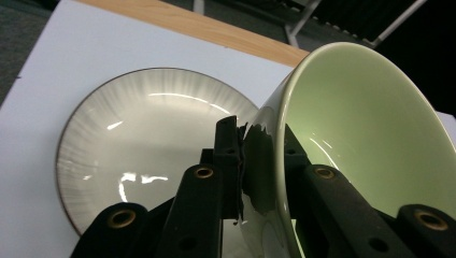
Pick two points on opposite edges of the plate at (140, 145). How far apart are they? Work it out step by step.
Real size ≈ 16.1 cm
Opposite edges: (65, 211), (202, 74)
Apparent size = √((202 - 65)² + (211 - 74)²) = 194 px
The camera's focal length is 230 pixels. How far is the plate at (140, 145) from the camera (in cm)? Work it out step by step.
Distance = focal length × real size / apparent size = 230 × 16.1 / 194 = 19.1 cm
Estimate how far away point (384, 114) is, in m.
0.165
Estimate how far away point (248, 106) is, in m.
0.244
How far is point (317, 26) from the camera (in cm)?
215.7
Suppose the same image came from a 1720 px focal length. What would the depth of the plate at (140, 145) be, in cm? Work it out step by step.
Distance = focal length × real size / apparent size = 1720 × 16.1 / 194 = 142.7 cm
